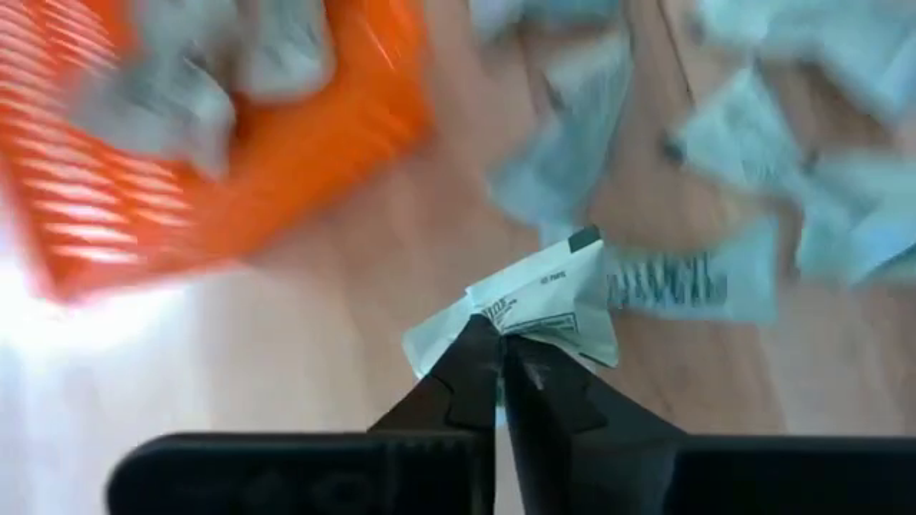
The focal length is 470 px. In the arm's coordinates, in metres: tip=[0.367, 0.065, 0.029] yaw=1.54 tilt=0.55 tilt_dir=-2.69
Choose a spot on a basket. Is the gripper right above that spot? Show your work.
Basket: at (125, 222)
Going straight down, the gripper lands at: (523, 339)
Offset right in the picture ≈ -0.110 m
Offset up in the picture ≈ 0.034 m
Picture right, in the arm's axes = (cos(yaw), sin(yaw)) = (cos(1.54), sin(1.54)) = (0.031, 1.000)
Picture up, in the arm's axes = (-sin(yaw), cos(yaw)) = (-1.000, 0.031)
Move = offset right * picture right + offset up * picture up = -0.110 * (0.031, 1.000) + 0.034 * (-1.000, 0.031) = (-0.037, -0.109) m
New position = tip + move = (0.367, 0.065) + (-0.037, -0.109) = (0.330, -0.044) m
Distance to move = sqrt((-0.037)^2 + (-0.109)^2) = 0.115 m
Lined up (within 0.02 m)? 0.115 >= 0.02, so no
